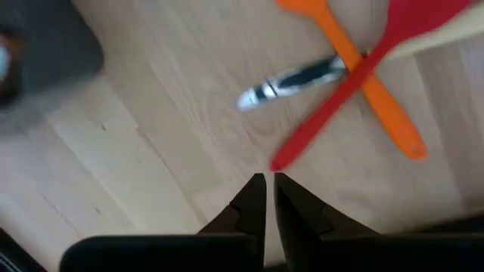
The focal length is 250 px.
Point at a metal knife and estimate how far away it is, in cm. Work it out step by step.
Position in the image: (294, 79)
Opposite edges: (238, 100), (343, 64)
Apparent size = sqrt((343 - 238)**2 + (100 - 64)**2) = 111 px
Real size ~ 8.9 cm
Depth = focal length * real size / apparent size = 250 * 8.9 / 111 = 20.0 cm
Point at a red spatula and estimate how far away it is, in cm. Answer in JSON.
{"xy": [332, 102], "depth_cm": 19.6}
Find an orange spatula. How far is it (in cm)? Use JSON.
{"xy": [378, 106], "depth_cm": 18.9}
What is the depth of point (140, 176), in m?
0.266
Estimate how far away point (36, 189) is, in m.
0.301
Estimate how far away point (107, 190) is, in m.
0.283
